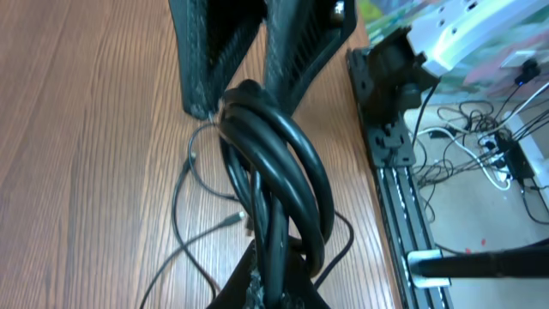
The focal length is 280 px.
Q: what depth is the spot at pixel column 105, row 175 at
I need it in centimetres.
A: 44.5
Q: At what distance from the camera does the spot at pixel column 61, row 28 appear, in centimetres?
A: 57.0
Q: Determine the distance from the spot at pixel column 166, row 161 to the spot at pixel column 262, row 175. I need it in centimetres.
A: 41.9
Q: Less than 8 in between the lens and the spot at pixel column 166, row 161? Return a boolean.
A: False
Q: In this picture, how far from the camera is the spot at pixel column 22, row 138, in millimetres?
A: 467
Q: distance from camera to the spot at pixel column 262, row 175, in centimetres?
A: 7.7
